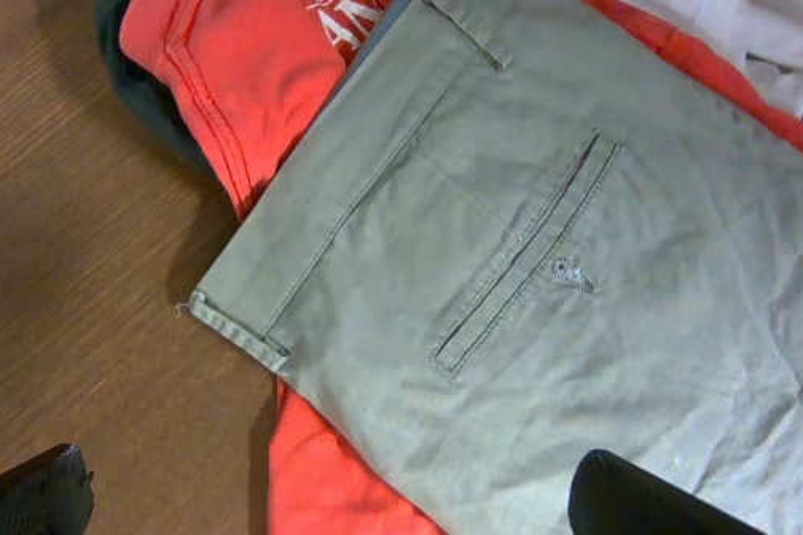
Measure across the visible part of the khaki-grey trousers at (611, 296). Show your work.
Physical size ≈ 25.2 cm
Opposite edges: (446, 530), (742, 113)
Size in pixels = √((742 − 446)² + (530 − 113)²) = 511 px
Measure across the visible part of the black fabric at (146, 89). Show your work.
Physical size ≈ 1.8 cm
Opposite edges: (123, 101), (160, 83)
Size in pixels = √((160 − 123)² + (101 − 83)²) = 41 px
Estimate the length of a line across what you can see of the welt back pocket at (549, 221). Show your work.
Physical size ≈ 13.7 cm
Opposite edges: (440, 368), (611, 140)
Size in pixels = √((611 − 440)² + (368 − 140)²) = 285 px
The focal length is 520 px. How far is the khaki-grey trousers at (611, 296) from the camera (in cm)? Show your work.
Depth = focal length × physical size / size in pixels = 520 × 25.2 / 511 = 25.6 cm
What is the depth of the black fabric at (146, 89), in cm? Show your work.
Depth = focal length × physical size / size in pixels = 520 × 1.8 / 41 = 22.8 cm
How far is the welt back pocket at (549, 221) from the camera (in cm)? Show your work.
Depth = focal length × physical size / size in pixels = 520 × 13.7 / 285 = 25.0 cm
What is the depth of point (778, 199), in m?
0.256
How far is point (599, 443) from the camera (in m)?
0.240
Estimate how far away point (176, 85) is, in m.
0.202
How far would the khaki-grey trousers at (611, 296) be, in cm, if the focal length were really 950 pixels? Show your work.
Depth = focal length × physical size / size in pixels = 950 × 25.2 / 511 = 46.8 cm
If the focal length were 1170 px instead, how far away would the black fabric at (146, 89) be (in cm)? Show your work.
Depth = focal length × physical size / size in pixels = 1170 × 1.8 / 41 = 51.4 cm
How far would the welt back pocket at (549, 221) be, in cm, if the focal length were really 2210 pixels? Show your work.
Depth = focal length × physical size / size in pixels = 2210 × 13.7 / 285 = 106.2 cm
